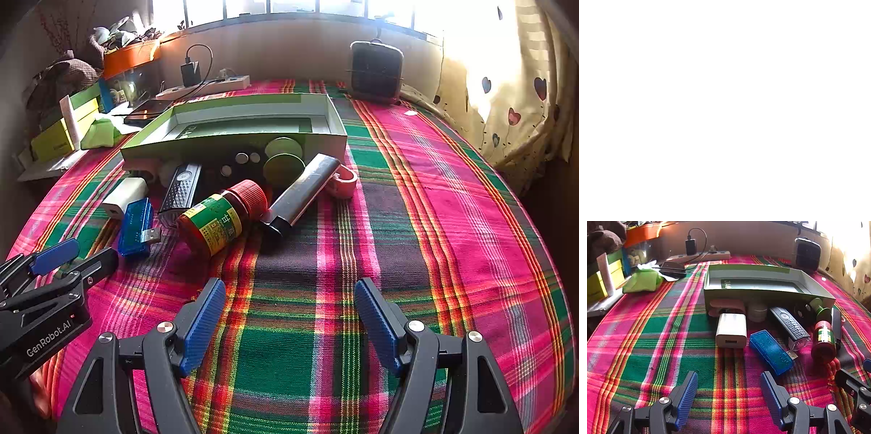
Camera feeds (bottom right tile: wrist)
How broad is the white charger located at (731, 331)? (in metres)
Somewhere near 0.032 m.

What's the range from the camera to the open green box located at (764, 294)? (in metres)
0.180 m, roughly.

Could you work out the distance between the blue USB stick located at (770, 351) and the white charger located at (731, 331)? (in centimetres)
Somewhere around 4.5 cm.

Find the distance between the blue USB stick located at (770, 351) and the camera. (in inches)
Its depth is about 5.2 in.

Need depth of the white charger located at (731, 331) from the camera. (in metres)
Its depth is about 0.142 m.

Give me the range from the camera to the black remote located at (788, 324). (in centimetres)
The depth is 14.9 cm.

